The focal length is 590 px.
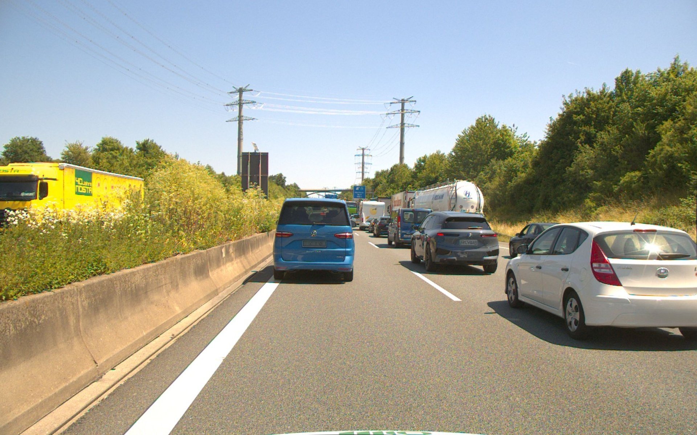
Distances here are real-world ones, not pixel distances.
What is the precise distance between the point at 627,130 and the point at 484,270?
34.9 meters

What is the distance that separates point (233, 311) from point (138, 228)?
6.65ft

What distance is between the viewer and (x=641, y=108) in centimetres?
4353

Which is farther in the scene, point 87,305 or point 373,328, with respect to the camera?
point 373,328

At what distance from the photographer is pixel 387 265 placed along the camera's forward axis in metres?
18.3

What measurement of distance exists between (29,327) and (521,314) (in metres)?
7.16

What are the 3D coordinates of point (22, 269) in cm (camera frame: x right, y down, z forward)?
(-273, 43, 483)

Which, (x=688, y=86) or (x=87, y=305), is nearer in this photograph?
(x=87, y=305)

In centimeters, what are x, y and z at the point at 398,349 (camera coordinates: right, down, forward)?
(51, 149, 674)

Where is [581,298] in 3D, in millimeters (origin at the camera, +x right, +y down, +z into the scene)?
(2981, 1055, 7696)

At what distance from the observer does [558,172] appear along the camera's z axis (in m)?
51.0

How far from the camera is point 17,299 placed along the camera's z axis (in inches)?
181

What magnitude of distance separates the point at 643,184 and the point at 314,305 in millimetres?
36153

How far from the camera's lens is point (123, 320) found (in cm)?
662

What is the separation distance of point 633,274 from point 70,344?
242 inches

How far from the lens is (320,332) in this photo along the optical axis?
25.5 feet

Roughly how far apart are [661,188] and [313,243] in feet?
106

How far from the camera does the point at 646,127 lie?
1678 inches

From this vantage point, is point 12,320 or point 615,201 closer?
point 12,320

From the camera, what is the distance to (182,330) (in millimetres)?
7956

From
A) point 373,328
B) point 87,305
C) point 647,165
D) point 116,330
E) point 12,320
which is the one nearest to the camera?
point 12,320

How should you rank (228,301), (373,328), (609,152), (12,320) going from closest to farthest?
(12,320), (373,328), (228,301), (609,152)

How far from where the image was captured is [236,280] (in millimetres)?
13570
